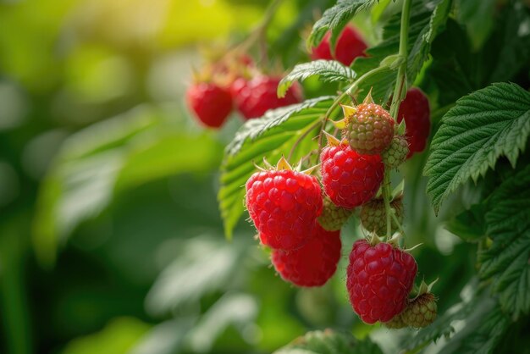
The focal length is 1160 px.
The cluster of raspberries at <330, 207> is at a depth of 33 cm.
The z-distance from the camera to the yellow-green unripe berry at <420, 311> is 31 cm.
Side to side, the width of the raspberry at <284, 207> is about 2 cm.
